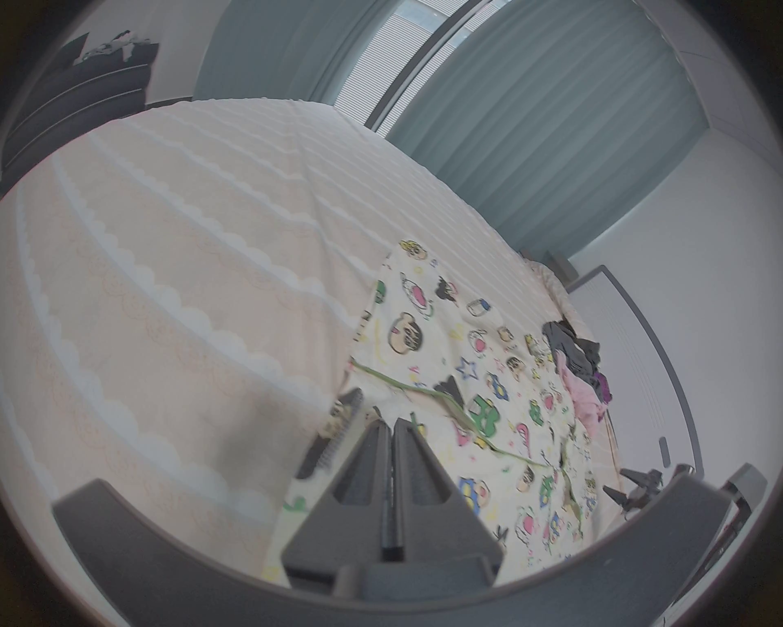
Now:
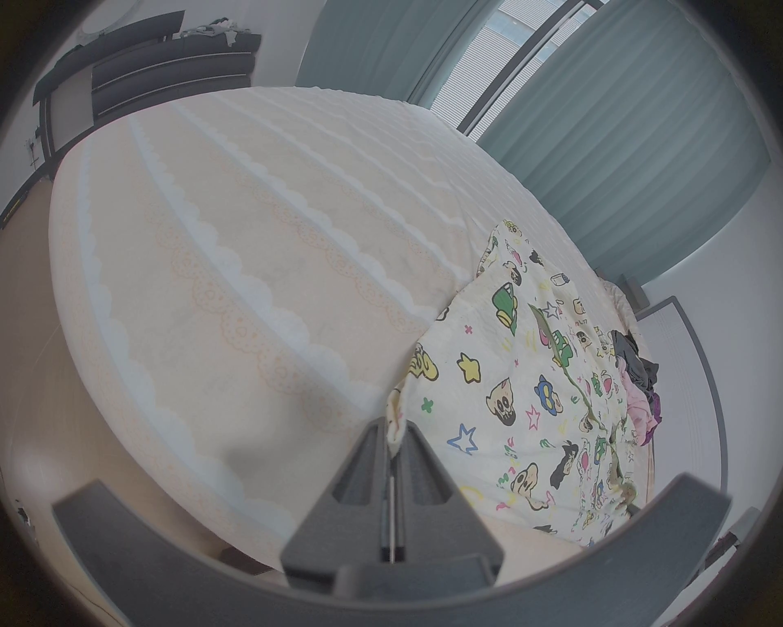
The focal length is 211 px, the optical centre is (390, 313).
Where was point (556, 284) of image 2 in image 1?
[475, 314]
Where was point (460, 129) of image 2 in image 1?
[367, 123]
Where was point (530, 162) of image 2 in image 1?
[445, 151]
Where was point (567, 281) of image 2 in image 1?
[487, 307]
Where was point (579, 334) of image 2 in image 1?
[510, 362]
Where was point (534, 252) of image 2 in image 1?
[441, 282]
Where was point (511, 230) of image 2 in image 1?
[411, 254]
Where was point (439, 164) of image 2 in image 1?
[309, 180]
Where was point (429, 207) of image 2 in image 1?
[264, 274]
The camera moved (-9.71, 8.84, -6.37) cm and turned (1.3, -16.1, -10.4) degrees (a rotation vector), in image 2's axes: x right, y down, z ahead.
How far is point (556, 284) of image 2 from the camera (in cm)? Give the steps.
Match in image 1: (475, 314)
Lens distortion: too large to triangulate
Depth ≈ 31.5 cm
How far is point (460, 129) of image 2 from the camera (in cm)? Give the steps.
Match in image 1: (367, 123)
Lens distortion: too large to triangulate
Depth ≈ 115.3 cm
